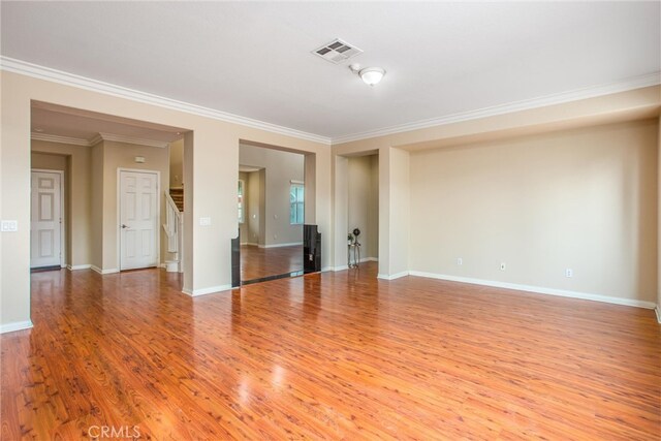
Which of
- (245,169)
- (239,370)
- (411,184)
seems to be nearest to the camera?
(239,370)

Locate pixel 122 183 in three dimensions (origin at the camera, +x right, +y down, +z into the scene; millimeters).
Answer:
(-4236, -757, 6965)

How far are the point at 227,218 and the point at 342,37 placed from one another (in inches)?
132

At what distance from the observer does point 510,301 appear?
15.4 ft

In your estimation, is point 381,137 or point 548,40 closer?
point 548,40

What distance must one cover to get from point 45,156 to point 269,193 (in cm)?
552

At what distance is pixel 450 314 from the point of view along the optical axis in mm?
4105

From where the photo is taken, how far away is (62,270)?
6.98 meters

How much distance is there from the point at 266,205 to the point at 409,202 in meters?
5.52

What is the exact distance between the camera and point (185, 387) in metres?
2.39

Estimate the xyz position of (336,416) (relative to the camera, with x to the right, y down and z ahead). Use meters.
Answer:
(0.03, 1.19, 2.07)

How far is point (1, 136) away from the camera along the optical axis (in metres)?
3.34

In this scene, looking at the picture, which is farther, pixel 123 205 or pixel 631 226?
pixel 123 205

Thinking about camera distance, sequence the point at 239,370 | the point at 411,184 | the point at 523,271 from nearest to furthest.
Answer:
the point at 239,370, the point at 523,271, the point at 411,184

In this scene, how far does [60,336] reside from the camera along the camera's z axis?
3318 millimetres

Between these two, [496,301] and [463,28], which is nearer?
[463,28]

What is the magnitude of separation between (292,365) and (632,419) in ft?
7.30

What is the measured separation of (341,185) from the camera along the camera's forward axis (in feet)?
23.4

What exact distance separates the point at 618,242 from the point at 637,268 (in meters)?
0.38

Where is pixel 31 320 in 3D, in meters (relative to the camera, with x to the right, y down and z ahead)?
(-3.23, 1.08, 3.70)

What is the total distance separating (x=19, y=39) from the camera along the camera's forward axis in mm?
2951

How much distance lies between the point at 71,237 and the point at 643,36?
922 centimetres

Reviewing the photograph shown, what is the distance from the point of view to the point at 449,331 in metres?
3.54
